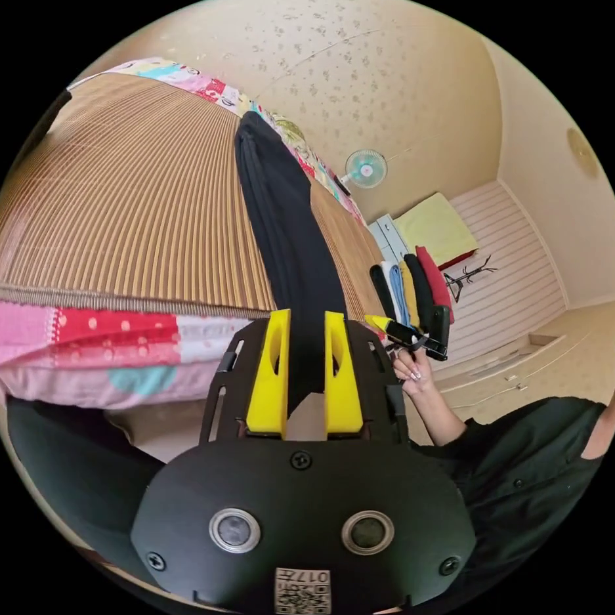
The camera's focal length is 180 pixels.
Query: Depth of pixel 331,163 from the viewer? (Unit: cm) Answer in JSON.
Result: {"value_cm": 138.2}
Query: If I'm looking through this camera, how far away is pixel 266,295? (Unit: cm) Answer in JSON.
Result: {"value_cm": 23.0}
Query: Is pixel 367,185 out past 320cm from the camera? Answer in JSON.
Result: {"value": false}
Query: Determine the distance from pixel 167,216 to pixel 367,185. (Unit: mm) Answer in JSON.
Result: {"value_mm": 1626}
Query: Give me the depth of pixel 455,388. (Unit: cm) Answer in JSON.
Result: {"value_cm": 122.2}
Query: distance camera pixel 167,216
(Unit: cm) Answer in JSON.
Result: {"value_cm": 15.8}
